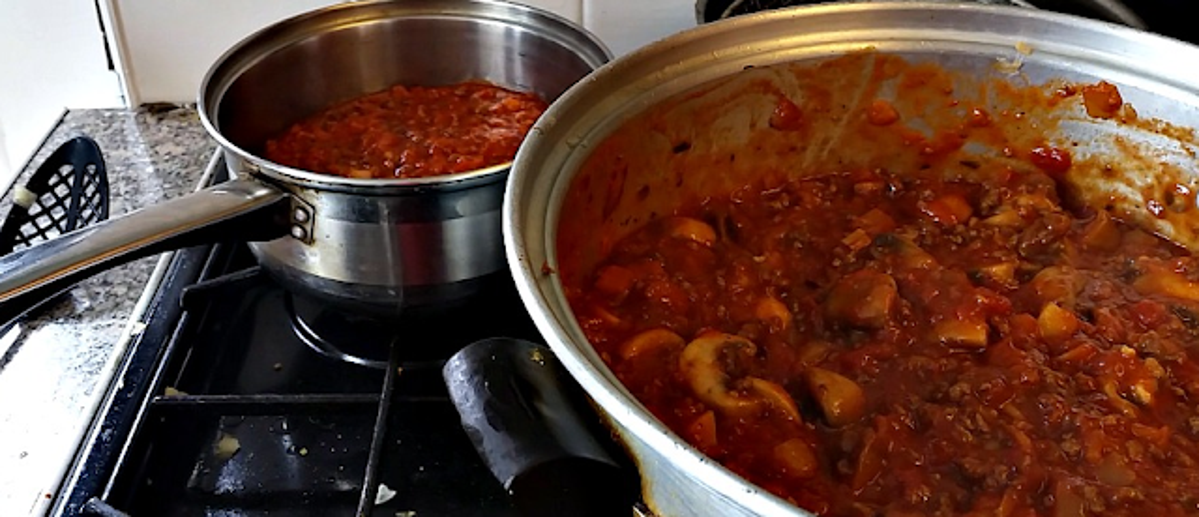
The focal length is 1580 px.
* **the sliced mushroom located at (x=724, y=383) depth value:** 19 in
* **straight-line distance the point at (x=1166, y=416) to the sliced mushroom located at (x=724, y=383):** 5 in
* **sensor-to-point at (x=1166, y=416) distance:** 19 in
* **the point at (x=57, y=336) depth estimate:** 22 in
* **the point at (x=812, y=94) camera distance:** 22 in
